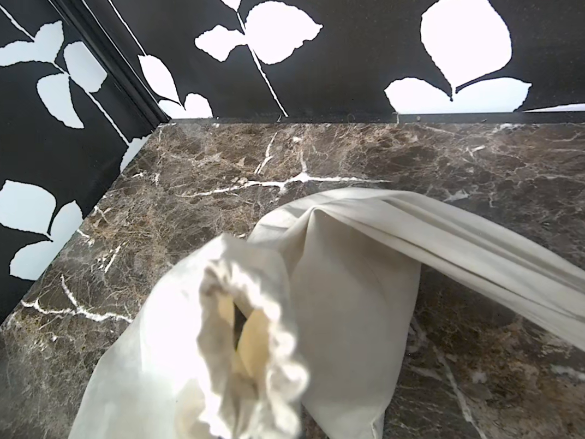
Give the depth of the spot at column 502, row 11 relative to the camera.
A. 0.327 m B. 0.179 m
A
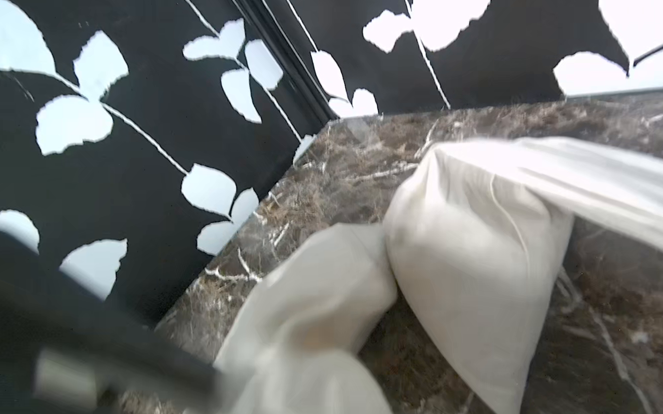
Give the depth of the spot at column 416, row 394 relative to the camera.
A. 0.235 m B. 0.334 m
A
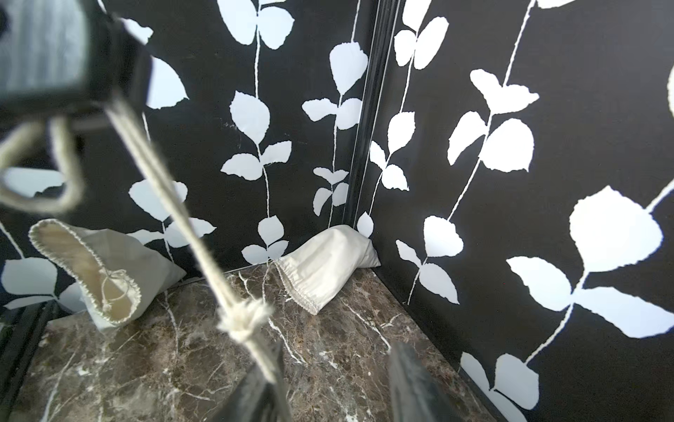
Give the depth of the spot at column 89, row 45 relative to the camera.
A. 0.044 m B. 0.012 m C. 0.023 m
A
